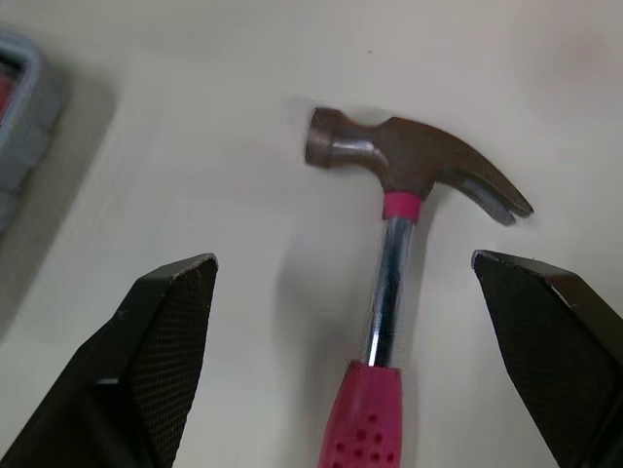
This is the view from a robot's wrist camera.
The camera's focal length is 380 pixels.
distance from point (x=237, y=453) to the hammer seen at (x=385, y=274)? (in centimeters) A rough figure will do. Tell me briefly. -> The Euclidean distance from point (x=237, y=453) to the hammer seen at (x=385, y=274) measures 7 centimeters.
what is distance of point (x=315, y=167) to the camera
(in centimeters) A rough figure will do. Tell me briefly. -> Seen from the camera, point (x=315, y=167) lies at a depth of 13 centimeters.
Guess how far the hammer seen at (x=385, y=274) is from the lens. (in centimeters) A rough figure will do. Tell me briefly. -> The distance from the camera to the hammer seen at (x=385, y=274) is 12 centimeters.
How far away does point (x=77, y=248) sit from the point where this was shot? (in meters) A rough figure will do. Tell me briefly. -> The camera sees point (x=77, y=248) at a depth of 0.12 meters.
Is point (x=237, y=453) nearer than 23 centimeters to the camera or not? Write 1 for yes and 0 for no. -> 1
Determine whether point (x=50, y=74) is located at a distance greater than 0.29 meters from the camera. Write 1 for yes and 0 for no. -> 0
